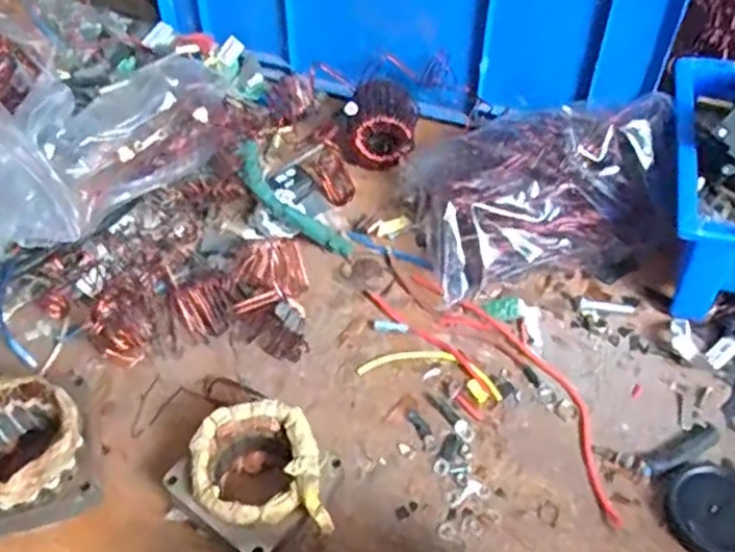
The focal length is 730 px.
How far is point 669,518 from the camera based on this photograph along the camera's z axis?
416 millimetres

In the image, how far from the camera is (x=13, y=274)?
0.511 meters

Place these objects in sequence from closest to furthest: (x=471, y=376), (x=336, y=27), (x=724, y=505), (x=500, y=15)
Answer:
(x=724, y=505), (x=471, y=376), (x=500, y=15), (x=336, y=27)

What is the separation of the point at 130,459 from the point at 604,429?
29.3 centimetres

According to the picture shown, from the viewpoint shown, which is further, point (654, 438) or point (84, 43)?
point (84, 43)

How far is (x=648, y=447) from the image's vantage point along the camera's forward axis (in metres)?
0.448

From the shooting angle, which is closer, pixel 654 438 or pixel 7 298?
pixel 654 438

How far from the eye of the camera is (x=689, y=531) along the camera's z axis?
0.408 m

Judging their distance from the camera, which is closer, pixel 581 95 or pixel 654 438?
pixel 654 438

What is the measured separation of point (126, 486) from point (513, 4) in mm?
451

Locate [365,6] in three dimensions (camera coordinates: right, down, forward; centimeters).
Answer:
(-0.1, -23.8, 64.6)

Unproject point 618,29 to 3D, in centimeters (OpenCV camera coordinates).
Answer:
(19.0, -18.6, 55.3)

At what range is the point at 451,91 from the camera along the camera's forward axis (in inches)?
25.03

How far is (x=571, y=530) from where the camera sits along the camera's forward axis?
418 mm

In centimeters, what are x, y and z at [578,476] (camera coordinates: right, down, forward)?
(12.7, 12.0, 43.9)

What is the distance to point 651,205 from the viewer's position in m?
0.547

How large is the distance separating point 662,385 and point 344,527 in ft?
0.748

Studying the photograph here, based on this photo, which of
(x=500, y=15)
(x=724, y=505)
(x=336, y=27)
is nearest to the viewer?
(x=724, y=505)

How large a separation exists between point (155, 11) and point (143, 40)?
3.9 cm

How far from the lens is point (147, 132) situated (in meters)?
0.564

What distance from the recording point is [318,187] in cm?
59.2

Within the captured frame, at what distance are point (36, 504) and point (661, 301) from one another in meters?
0.425

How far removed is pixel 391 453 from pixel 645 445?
6.16 inches
